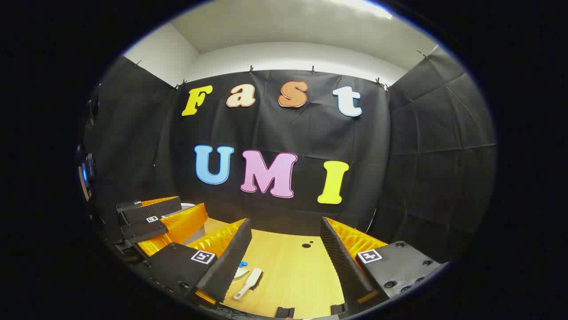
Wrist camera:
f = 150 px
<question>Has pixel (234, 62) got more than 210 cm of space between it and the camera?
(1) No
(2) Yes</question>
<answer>(1)</answer>
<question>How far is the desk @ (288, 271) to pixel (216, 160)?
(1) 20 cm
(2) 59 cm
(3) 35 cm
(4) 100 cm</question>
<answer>(4)</answer>
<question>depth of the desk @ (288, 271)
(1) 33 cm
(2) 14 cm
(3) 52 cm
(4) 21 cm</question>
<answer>(3)</answer>
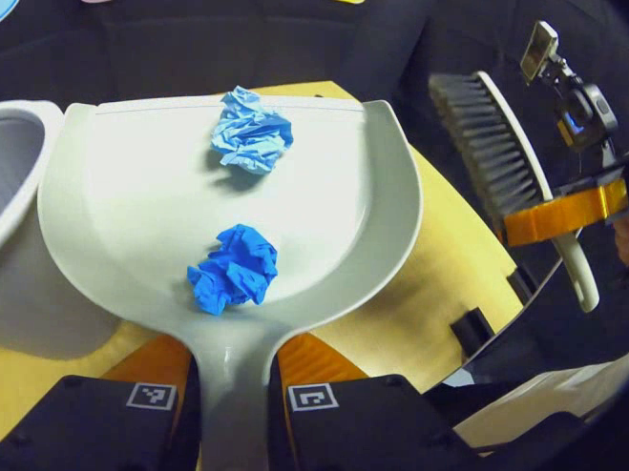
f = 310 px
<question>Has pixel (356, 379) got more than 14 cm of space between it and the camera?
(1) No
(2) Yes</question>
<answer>(1)</answer>
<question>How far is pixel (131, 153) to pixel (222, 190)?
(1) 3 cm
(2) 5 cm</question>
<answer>(2)</answer>
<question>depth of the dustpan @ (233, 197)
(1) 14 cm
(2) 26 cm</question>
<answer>(1)</answer>
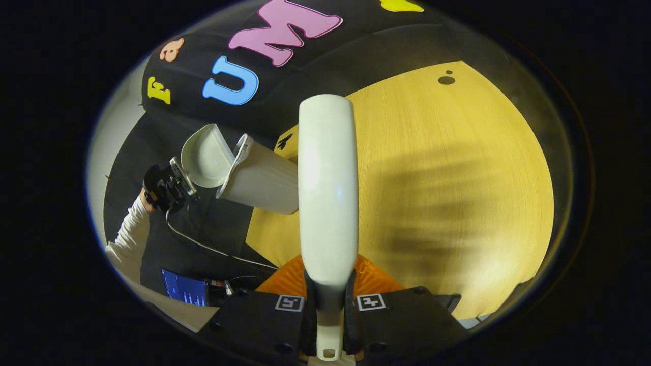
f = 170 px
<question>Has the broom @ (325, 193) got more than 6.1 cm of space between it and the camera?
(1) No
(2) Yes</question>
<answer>(2)</answer>
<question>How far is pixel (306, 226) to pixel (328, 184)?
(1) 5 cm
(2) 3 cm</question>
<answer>(2)</answer>
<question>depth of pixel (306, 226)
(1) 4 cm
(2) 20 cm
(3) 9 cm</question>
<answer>(3)</answer>
